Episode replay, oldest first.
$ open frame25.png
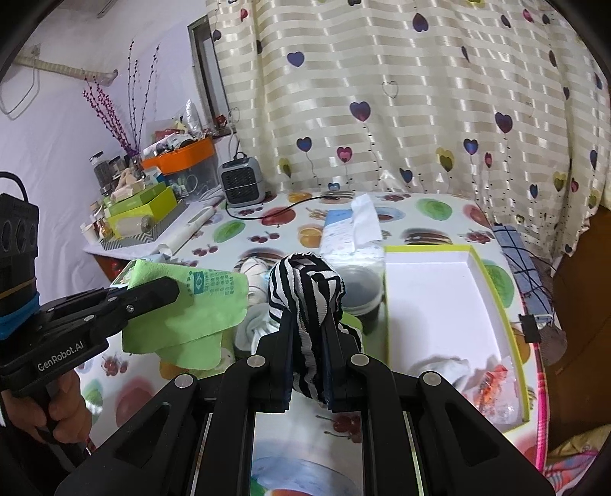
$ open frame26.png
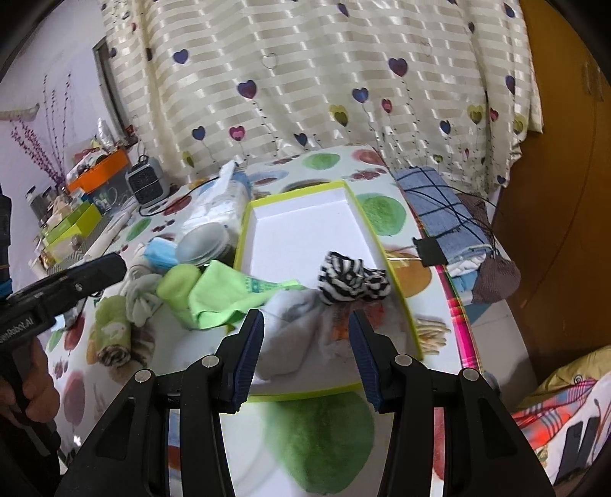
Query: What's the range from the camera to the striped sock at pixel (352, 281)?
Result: about 7.2 inches
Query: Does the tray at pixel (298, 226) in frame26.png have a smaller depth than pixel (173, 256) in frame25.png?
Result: yes
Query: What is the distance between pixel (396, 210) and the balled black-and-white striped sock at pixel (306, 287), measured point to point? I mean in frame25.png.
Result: about 17.1 inches
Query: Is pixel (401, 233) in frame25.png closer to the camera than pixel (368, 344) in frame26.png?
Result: no
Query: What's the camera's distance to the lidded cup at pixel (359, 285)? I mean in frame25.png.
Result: about 10.0 inches
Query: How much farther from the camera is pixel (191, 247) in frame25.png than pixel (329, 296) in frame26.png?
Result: 12.9 inches
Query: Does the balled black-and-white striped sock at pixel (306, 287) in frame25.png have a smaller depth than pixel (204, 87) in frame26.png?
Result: yes
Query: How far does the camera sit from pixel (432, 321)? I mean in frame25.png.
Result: about 10.0 inches
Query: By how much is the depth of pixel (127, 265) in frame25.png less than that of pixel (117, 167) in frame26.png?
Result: 10.3 inches
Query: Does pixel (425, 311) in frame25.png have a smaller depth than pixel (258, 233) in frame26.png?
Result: yes
